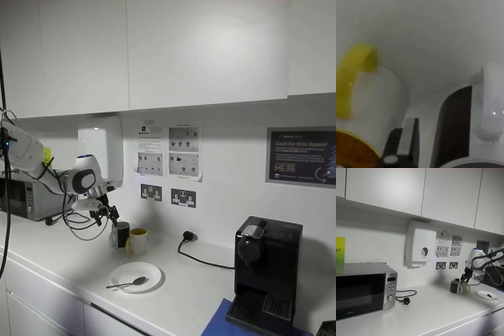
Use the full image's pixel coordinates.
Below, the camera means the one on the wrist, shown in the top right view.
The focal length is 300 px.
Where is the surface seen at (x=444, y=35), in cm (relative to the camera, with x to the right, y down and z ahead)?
(2.2, -4.3, 26.4)

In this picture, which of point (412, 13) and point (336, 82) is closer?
point (336, 82)

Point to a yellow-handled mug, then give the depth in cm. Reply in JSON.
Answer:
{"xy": [372, 106], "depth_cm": 24.1}

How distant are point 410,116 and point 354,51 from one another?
4.50 inches

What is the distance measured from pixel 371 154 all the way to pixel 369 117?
0.06 meters

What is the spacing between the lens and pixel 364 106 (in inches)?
9.33

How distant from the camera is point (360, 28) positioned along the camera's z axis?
27.2 cm

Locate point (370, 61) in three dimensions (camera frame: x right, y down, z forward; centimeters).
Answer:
(-4.2, -1.9, 26.1)

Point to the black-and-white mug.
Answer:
(483,134)

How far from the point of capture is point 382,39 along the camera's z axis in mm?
275

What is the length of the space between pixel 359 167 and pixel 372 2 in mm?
147

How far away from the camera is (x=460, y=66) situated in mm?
278

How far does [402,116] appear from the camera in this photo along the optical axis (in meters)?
0.29

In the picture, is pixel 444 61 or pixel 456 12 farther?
pixel 444 61

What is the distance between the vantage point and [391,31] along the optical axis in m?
0.27

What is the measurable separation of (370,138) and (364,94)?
0.04 meters

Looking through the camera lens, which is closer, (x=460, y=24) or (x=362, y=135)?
(x=362, y=135)

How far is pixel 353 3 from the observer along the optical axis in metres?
0.26

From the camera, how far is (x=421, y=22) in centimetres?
26.0
